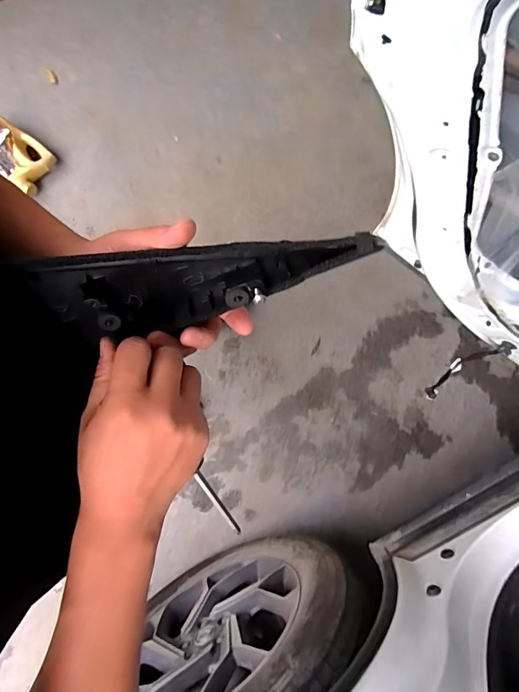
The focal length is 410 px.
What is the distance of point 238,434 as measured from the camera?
137.5cm

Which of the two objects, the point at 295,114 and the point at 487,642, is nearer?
the point at 487,642

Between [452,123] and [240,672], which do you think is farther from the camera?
[240,672]

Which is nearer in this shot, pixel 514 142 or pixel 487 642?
pixel 514 142

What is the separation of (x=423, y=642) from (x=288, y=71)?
5.496 feet

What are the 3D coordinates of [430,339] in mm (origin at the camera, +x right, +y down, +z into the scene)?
(551, -35, 1433)

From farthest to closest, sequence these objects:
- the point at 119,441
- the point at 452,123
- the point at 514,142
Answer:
1. the point at 514,142
2. the point at 452,123
3. the point at 119,441

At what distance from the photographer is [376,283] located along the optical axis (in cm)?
143.8

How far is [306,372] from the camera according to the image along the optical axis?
54.87 inches

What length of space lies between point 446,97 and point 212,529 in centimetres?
123.3

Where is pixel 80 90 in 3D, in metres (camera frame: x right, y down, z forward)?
(-0.690, -0.981, 1.408)

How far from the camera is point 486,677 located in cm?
75.5

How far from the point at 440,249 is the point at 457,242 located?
5.2cm

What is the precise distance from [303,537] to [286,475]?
0.23m

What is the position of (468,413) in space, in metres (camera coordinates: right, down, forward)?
(0.653, 0.202, 1.431)

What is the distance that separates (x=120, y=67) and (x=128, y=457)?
5.484ft

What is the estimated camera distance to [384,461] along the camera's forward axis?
138.9 cm

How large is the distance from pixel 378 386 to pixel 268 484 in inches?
18.80

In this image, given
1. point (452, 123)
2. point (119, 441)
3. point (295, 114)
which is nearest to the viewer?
point (119, 441)

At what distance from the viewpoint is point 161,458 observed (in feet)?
0.85

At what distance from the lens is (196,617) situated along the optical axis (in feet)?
3.50

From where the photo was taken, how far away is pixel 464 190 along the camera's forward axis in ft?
2.10

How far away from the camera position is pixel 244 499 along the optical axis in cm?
135.5
